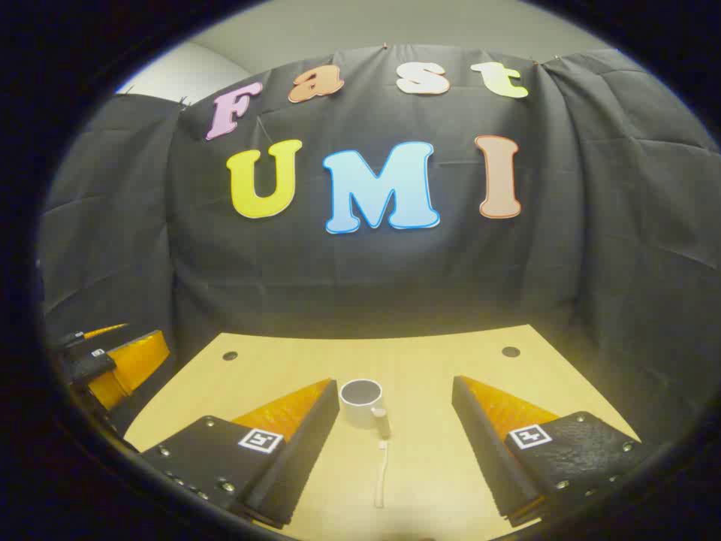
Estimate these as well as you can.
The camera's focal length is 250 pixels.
Estimate the distance between the camera and the surface at (511,404).
[A] 87 millimetres [B] 129 millimetres
A
Report the point-to-point distance between the surface at (440,373) and the surface at (207,382).
[A] 357 millimetres [B] 209 millimetres [C] 610 millimetres [D] 122 millimetres
C
How far is the surface at (437,405) from me, looking through this camera?
[A] 95 millimetres [B] 194 millimetres [C] 395 millimetres [D] 808 millimetres
C
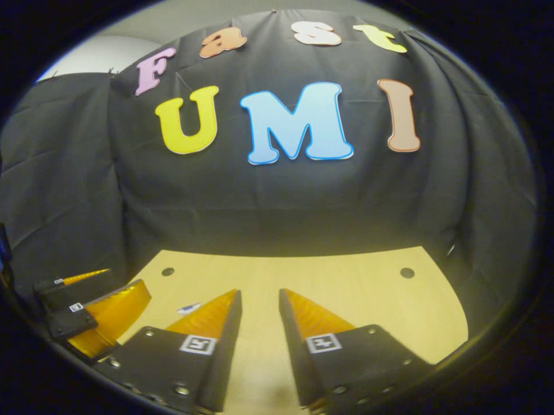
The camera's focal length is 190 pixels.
Estimate the distance between the camera and the table at (353,287).
[A] 276 millimetres [B] 907 millimetres [C] 500 millimetres
C
Report the point-to-point distance between the table at (353,287) and the surface at (328,201).
[A] 463 millimetres [B] 307 millimetres [C] 697 millimetres [D] 204 millimetres
B
How far is the surface at (279,340) from me, looking through this camera?
[A] 765 millimetres [B] 348 millimetres
B
